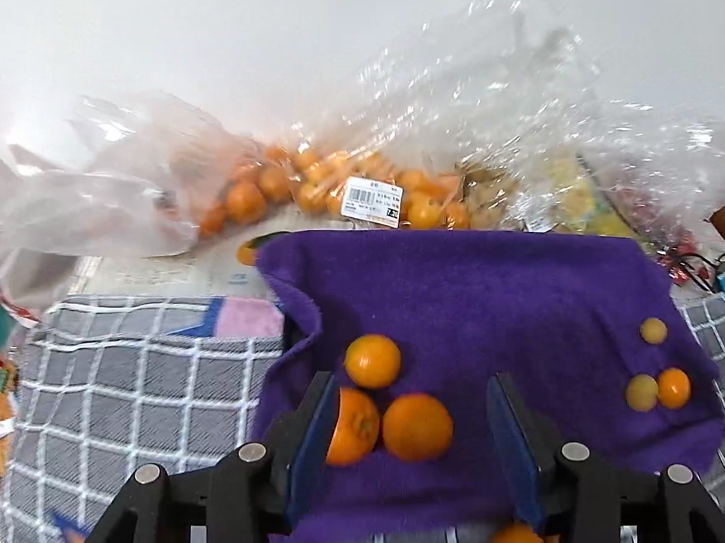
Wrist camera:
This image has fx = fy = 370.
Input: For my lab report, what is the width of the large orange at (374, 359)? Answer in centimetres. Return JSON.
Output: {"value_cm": 3.5}
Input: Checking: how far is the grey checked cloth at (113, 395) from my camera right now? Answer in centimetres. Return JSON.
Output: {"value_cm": 19.0}
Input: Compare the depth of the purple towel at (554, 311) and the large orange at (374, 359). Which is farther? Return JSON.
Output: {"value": "purple towel"}
